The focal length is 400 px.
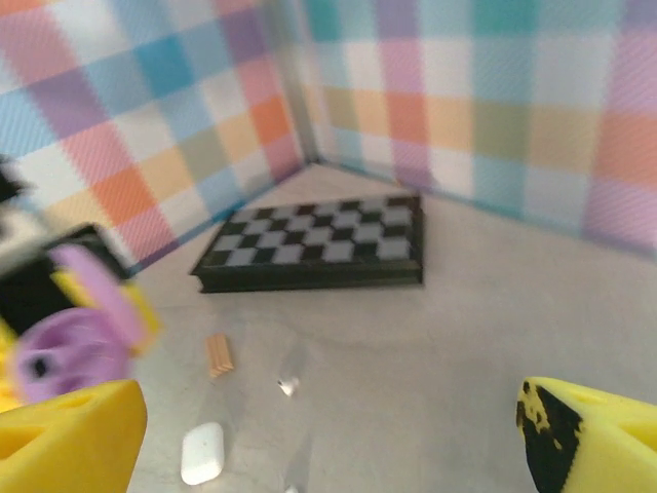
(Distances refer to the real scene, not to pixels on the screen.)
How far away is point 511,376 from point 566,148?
319mm

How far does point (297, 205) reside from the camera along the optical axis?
2.364 ft

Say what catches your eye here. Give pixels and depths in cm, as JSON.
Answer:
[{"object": "lilac case", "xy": [72, 349], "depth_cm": 17.3}, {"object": "white case", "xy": [202, 452], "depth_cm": 41.1}]

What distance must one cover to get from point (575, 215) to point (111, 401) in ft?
2.11

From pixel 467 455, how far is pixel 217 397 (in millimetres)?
287

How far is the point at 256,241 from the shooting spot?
26.13 inches

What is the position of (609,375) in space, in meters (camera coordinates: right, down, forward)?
(0.282, 0.126, 0.395)

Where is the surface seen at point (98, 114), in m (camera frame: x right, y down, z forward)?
(-0.383, -0.227, 0.679)

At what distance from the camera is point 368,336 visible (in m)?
0.51

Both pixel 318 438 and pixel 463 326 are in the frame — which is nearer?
pixel 318 438

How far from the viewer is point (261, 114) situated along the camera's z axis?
0.88 metres

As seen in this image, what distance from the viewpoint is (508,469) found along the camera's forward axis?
0.35 meters

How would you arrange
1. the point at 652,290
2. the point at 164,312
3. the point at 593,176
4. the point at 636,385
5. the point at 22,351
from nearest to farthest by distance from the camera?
the point at 22,351
the point at 636,385
the point at 652,290
the point at 593,176
the point at 164,312

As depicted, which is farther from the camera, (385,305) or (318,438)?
(385,305)

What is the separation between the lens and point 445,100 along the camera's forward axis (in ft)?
2.10

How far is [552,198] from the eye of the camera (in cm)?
58.6

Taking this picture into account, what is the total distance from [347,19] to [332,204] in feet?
1.08

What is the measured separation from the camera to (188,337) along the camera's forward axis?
0.58 m
